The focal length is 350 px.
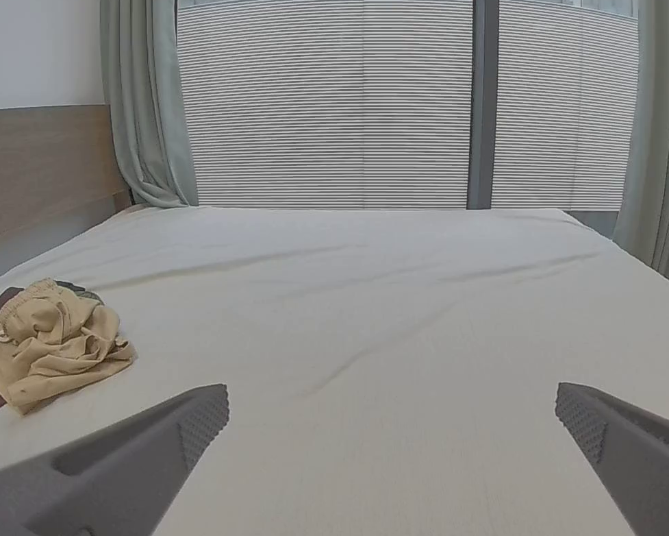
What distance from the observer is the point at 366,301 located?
766 mm

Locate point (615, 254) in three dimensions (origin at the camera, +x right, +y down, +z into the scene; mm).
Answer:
(830, -13, 860)

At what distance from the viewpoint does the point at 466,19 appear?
1.224 metres

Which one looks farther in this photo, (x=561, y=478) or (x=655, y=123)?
(x=655, y=123)

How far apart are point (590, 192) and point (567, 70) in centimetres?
56.5

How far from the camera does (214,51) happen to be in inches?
54.74

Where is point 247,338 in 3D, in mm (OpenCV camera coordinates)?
(-161, 132, 663)

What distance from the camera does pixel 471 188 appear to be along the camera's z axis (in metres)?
1.455

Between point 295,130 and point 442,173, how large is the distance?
27.05 inches

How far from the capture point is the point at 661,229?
3.900 ft

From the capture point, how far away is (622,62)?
3.530 ft

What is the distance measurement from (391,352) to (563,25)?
1.503 m

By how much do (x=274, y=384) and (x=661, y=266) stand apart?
5.740 ft

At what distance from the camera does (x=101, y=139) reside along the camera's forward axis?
1.355m

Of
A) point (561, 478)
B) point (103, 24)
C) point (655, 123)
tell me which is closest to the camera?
point (561, 478)

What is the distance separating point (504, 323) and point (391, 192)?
1027mm

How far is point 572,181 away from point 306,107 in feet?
4.051

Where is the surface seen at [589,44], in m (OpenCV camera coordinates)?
(1.078, -0.932, 1.081)

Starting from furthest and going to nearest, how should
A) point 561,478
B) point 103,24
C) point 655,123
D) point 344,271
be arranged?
point 103,24 → point 655,123 → point 344,271 → point 561,478

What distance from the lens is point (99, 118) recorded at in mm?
1320

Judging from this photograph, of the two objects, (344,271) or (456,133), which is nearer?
(344,271)

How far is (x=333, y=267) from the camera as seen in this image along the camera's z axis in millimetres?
934

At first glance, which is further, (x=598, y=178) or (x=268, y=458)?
(x=598, y=178)
